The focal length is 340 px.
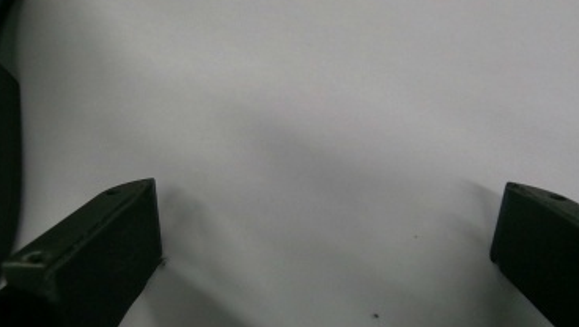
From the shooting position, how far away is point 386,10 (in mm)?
153

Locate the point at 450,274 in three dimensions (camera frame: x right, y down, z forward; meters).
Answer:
(0.055, 0.038, 0.116)

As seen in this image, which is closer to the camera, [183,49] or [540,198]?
[540,198]

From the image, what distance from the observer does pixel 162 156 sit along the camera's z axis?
0.399 ft

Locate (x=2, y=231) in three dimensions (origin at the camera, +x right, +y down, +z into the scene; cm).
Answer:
(-8.5, 2.0, 10.0)

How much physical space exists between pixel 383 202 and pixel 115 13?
142 mm

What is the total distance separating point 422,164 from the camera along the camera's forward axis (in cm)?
13.0

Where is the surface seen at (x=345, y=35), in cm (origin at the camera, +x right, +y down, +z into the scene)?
(2.4, -5.6, 14.9)

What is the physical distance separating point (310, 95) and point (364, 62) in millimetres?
28

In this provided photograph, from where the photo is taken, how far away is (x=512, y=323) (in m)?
0.090

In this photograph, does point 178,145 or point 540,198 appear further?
point 178,145

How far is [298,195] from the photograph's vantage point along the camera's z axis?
0.128m

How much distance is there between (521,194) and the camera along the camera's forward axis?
8.2 cm

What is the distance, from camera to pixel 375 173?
0.424 feet

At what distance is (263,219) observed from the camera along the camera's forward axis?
0.126m

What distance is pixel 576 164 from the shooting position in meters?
0.127

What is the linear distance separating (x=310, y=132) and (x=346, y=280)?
0.186ft

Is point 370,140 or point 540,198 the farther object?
point 370,140

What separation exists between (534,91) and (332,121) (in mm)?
83

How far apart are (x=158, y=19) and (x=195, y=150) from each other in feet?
0.220

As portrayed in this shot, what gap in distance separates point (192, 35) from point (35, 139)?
0.074 m
